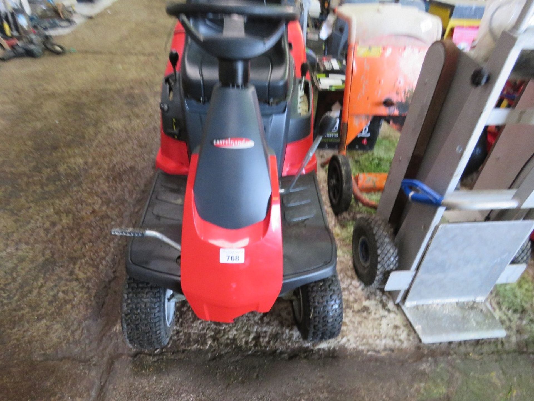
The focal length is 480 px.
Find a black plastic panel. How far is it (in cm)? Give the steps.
Position in the image: (294, 232)
Edge pixels: (131, 240), (331, 234)
Span in pixels = √((331 - 131)² + (240 - 234)²) = 200 px
Physical span ≈ 75.2 cm
Depth = focal length · physical span / span in pixels = 480 · 75.2 / 200 = 180.5 cm
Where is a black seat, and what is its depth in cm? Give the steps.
Position in the image: (260, 70)
Edge pixels: (181, 66), (289, 74)
Span in pixels = √((289 - 181)² + (74 - 66)²) = 108 px
Physical span ≈ 46.3 cm
Depth = focal length · physical span / span in pixels = 480 · 46.3 / 108 = 205.8 cm
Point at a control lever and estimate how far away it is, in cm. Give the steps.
Position in the image: (321, 132)
Edge pixels: (284, 192), (335, 111)
Span in pixels = √((335 - 284)² + (192 - 111)²) = 96 px
Physical span ≈ 32.6 cm
Depth = focal length · physical span / span in pixels = 480 · 32.6 / 96 = 163.0 cm
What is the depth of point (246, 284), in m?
1.517
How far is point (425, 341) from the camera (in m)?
2.001
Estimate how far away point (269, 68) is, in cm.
209.3
